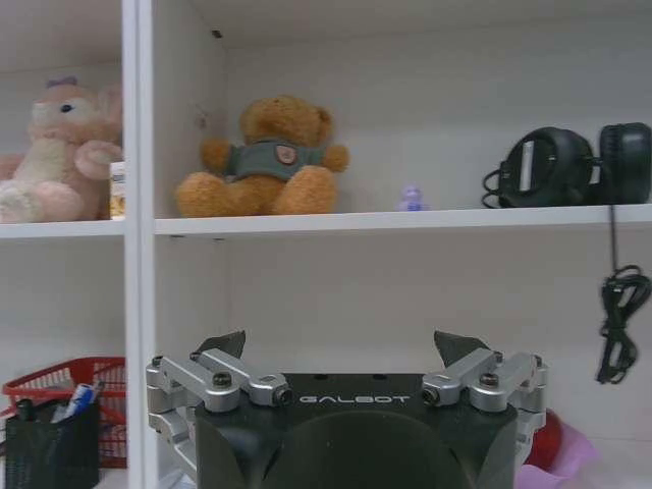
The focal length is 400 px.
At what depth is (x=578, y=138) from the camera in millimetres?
441

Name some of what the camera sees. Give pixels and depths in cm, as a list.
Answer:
- brown teddy bear [265,159]: 57.0 cm

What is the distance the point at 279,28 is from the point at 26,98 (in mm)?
523

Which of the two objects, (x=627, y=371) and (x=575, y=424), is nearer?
(x=627, y=371)

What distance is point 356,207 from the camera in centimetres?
67.8

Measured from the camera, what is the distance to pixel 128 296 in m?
0.476

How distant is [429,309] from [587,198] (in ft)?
0.955

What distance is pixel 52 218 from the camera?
0.547 m

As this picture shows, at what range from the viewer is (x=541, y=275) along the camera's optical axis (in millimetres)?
633

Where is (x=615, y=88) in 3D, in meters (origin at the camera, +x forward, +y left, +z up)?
(0.626, -0.465, 0.252)

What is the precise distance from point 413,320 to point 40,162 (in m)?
0.642

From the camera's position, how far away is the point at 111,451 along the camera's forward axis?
1.818 ft

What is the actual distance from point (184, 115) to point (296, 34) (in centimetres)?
25.5

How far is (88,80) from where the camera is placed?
2.455ft

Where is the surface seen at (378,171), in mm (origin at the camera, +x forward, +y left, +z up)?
(673, -95, 128)

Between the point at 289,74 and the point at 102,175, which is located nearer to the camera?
the point at 102,175

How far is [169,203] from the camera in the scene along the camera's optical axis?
51.0 centimetres

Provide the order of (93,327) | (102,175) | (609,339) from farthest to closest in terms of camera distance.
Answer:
(93,327) → (102,175) → (609,339)
